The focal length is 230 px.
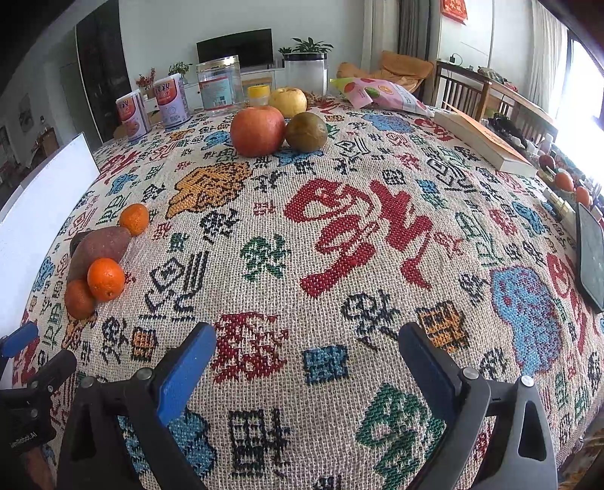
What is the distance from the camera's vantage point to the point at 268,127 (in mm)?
220

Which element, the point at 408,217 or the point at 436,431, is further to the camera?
the point at 408,217

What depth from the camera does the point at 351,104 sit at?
39.1 cm

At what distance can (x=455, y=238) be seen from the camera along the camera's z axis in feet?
0.545

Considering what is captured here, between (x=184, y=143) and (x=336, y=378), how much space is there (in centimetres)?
38.2

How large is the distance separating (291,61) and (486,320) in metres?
0.488

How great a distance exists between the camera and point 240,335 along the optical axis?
123mm

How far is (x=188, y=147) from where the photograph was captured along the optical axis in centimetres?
29.1

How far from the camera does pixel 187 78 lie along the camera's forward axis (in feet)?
6.180

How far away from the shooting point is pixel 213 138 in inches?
11.99

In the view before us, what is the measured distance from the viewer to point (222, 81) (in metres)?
0.332

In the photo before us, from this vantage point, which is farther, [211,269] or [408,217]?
[408,217]

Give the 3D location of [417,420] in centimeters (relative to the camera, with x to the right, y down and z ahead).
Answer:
(5.8, 8.3, 8.8)

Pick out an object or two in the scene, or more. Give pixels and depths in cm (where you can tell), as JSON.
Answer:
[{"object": "snack bag", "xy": [381, 92], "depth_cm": 34.9}, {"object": "phone", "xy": [591, 256]}, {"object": "book", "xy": [487, 141], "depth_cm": 25.9}, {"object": "apple", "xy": [258, 130], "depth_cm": 21.8}]

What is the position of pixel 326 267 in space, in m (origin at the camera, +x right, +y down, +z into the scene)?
(0.014, 0.005, 0.151)

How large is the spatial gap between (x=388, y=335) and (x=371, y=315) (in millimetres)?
16

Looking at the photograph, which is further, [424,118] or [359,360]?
[424,118]

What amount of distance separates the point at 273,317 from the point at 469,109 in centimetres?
217.8
